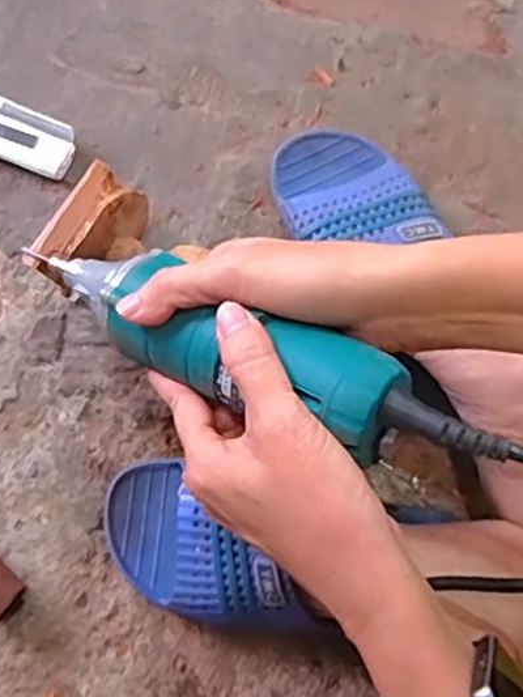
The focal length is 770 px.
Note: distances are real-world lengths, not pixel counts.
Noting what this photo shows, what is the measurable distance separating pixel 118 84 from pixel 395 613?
15.84 inches

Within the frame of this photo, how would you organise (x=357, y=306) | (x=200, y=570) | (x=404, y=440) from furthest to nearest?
(x=404, y=440) → (x=200, y=570) → (x=357, y=306)

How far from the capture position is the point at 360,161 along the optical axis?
513 mm

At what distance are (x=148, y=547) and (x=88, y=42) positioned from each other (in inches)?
13.83

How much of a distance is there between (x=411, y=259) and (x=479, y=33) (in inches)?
12.31

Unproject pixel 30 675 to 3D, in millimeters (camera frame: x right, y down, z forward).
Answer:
(-134, 188, 446)

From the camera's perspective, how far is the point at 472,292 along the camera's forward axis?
1.093 ft

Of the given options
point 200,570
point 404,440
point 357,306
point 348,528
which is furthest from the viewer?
point 404,440

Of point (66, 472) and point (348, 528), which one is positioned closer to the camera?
point (348, 528)

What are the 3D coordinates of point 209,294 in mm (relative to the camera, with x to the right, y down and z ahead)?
(-23, -24, 339)

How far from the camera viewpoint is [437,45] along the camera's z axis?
553 mm

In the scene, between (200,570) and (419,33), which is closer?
(200,570)

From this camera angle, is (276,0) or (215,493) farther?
(276,0)

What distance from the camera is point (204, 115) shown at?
1.749 feet

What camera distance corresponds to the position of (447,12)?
0.562 m

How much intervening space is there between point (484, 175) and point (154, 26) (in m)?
0.256

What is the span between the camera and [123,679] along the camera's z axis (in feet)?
1.479

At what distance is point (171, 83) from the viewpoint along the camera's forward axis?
53.4cm

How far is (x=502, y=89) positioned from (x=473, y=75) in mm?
22

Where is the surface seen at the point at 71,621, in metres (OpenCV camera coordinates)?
(-0.113, 0.161, 0.456)

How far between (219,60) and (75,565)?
1.166 ft

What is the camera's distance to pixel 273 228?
523 mm

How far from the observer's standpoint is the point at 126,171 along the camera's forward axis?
52.0 centimetres
